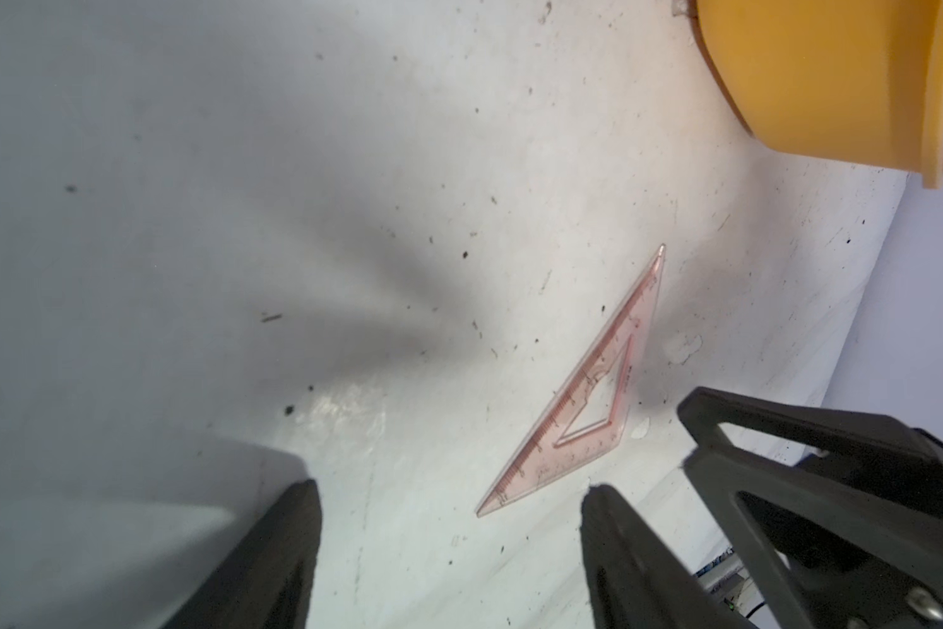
Is the fingertip distance to the triangle ruler shorter than 4 centimeters? Reply YES or NO.
NO
